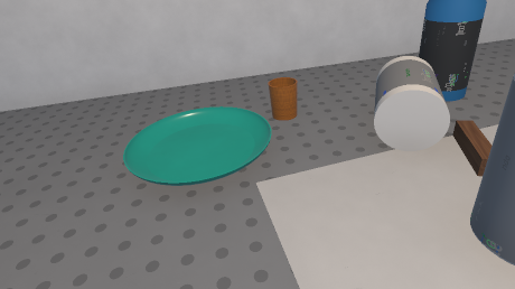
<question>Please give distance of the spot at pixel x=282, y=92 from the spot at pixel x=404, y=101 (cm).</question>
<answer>14.8 centimeters</answer>
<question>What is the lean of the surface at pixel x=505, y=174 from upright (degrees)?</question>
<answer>0°</answer>
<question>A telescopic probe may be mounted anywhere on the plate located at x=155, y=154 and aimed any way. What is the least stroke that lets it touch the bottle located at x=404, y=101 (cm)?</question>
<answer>11.0 centimeters</answer>
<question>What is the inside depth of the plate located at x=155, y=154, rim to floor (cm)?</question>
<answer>1.5 centimeters</answer>
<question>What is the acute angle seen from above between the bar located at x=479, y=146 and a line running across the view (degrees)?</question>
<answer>77°</answer>
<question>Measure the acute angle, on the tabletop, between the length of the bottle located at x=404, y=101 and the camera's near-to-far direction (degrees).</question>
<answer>23°</answer>
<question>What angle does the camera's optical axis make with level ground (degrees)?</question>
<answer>31°</answer>
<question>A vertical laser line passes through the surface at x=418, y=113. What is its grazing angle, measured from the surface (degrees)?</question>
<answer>0°</answer>
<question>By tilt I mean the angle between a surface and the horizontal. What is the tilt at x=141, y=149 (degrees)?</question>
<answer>30°</answer>
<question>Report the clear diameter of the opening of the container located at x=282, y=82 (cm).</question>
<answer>3.5 centimeters</answer>
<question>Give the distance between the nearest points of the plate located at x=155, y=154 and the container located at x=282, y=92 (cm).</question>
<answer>2.7 centimeters</answer>
